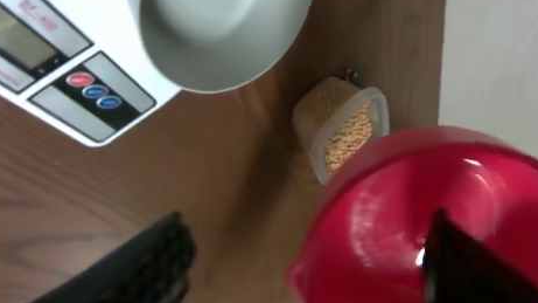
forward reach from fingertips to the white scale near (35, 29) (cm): 14.3
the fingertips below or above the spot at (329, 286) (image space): above
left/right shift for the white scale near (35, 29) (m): left 0.159
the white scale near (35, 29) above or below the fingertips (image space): above
